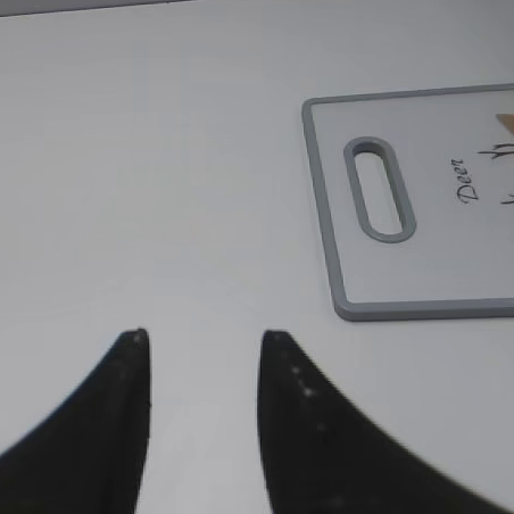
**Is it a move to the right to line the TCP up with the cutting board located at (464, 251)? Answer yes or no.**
yes

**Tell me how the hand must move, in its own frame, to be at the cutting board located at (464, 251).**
186 mm right, 83 mm down, 261 mm forward

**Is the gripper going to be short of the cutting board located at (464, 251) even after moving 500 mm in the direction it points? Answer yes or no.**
no

